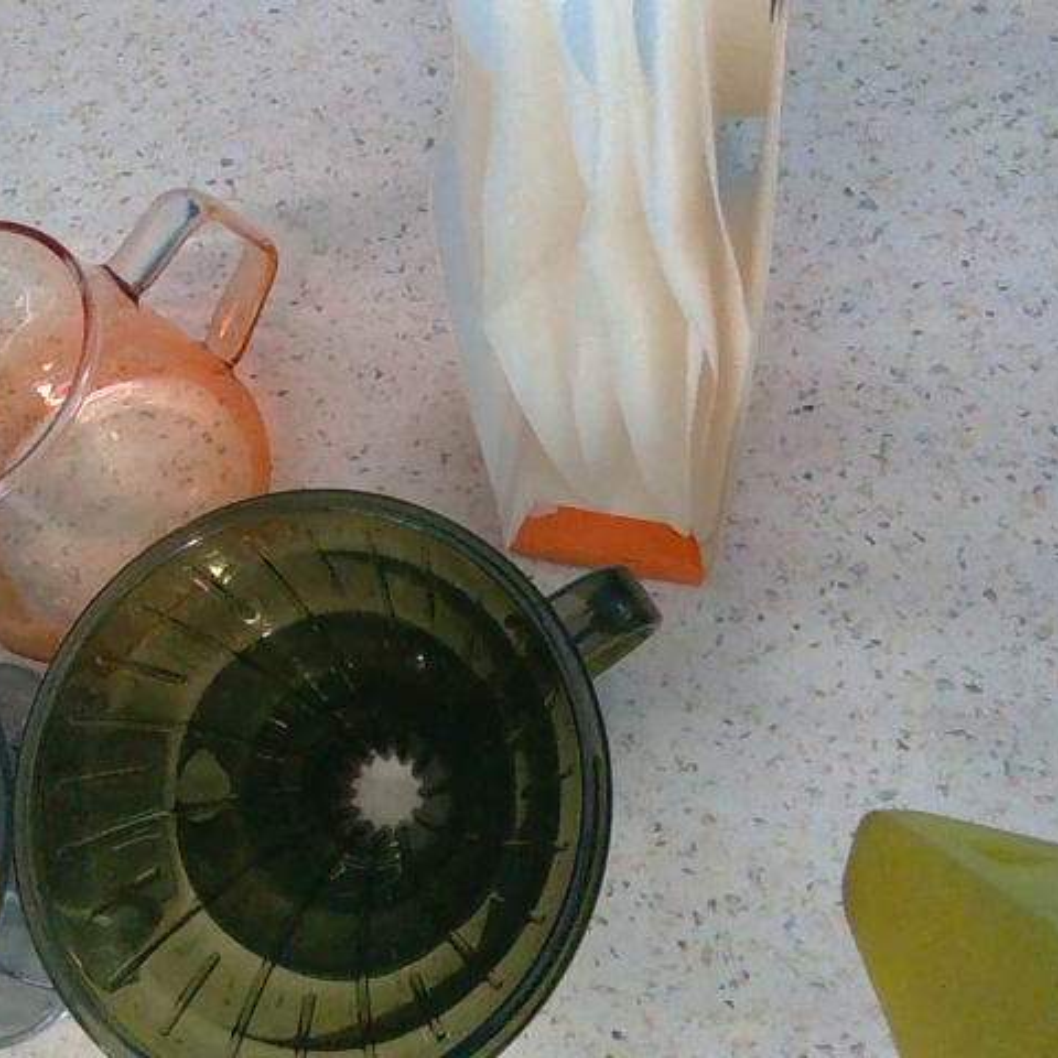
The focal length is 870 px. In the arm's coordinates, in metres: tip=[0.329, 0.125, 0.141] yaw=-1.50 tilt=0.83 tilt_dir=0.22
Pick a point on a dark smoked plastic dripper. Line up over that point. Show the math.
Dark smoked plastic dripper: at (333, 794)
Where the gripper would land: (481, 857)
Gap right in the image ≈ -0.041 m
Gap up in the image ≈ 0.016 m
Image right, in the arm's axes = (cos(yaw), sin(yaw)) = (cos(-1.50), sin(-1.50)) = (0.071, -0.997)
Image up, in the arm's axes = (-sin(yaw), cos(yaw)) = (0.997, 0.071)
Move = gap right × image right + gap up × image up = -0.041 × (0.071, -0.997) + 0.016 × (0.997, 0.071) = (0.013, 0.042) m
Target = tip + move = (0.329, 0.125) + (0.013, 0.042) = (0.342, 0.167) m
Distance to move = √(0.013² + 0.042²) = 0.044 m
Lined up before the move (within 0.02 m)? 0.044 ≥ 0.02, so no
